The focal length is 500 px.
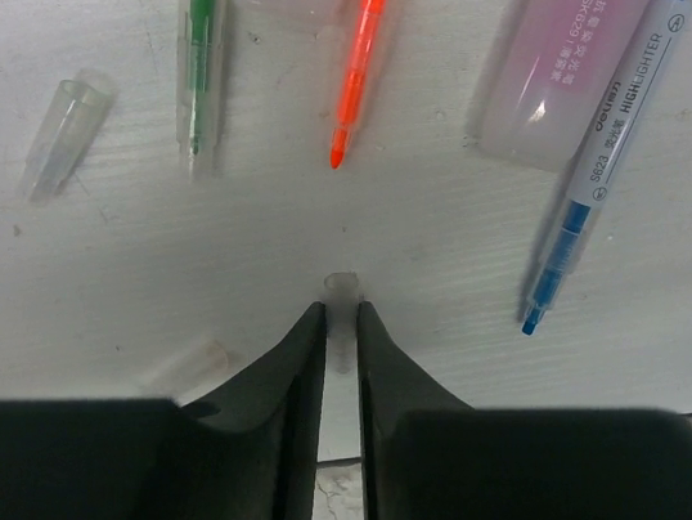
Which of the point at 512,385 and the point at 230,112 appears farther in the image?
the point at 512,385

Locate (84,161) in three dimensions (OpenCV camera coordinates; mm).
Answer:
(-67, -25, 130)

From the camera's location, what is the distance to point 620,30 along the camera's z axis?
106 millimetres

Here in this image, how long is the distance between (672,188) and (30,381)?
203mm

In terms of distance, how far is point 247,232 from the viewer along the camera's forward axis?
13.9 centimetres

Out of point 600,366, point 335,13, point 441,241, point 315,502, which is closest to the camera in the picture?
point 335,13

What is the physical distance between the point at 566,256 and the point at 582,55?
0.174 ft

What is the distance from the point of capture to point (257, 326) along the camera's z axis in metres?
0.154

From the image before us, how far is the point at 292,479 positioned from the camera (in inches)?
3.36

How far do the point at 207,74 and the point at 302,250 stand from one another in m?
0.051

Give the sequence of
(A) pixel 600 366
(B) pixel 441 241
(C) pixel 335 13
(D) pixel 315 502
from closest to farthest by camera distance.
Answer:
(C) pixel 335 13 → (B) pixel 441 241 → (A) pixel 600 366 → (D) pixel 315 502

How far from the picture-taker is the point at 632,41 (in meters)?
0.113

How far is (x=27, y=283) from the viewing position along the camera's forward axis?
0.147 m

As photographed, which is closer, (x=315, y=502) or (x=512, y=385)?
(x=512, y=385)

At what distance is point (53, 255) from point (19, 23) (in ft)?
0.197

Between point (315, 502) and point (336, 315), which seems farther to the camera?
point (315, 502)

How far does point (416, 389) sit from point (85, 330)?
0.115 m

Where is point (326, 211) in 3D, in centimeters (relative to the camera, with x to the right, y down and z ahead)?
(-0.5, -1.3, 13.6)

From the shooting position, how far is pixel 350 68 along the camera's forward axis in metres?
0.114

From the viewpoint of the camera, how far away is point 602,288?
0.147m

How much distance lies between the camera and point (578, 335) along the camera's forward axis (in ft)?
0.509

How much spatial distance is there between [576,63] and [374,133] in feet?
0.160

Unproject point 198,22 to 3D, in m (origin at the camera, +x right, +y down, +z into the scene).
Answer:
(-0.033, -0.053, 0.111)
